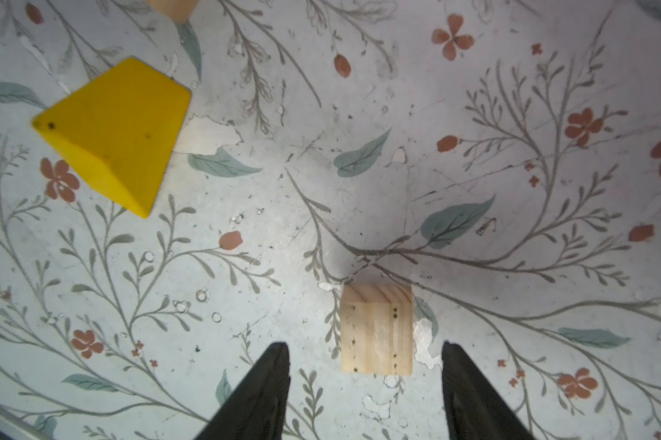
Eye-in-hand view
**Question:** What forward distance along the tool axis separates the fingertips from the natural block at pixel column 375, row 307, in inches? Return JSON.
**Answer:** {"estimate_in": 0.8}

